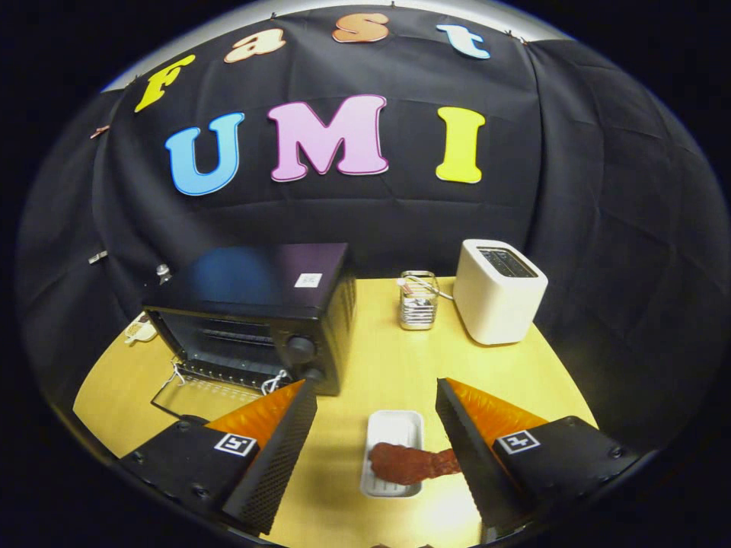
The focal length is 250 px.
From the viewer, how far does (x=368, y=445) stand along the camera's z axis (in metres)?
0.234

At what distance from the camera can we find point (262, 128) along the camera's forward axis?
0.599 m

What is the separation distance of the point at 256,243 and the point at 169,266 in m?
0.412

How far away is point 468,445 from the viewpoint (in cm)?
7.1

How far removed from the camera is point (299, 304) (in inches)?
11.20

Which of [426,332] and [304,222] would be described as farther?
[304,222]

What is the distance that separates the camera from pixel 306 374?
302mm

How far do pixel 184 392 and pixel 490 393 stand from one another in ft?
1.815

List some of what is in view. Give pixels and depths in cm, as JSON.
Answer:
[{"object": "table", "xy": [391, 358], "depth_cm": 42.4}]

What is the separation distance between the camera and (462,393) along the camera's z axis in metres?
0.112

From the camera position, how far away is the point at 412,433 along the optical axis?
9.85 inches

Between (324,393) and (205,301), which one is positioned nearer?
(205,301)

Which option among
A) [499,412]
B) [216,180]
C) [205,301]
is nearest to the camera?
[499,412]

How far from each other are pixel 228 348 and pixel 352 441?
30.0 cm

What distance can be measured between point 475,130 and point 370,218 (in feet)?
1.649

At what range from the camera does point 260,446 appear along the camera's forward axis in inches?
2.64

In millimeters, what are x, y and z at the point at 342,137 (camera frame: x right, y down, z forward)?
(-73, -469, 639)

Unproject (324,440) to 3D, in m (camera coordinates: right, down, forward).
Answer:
(-0.061, 0.267, 0.273)
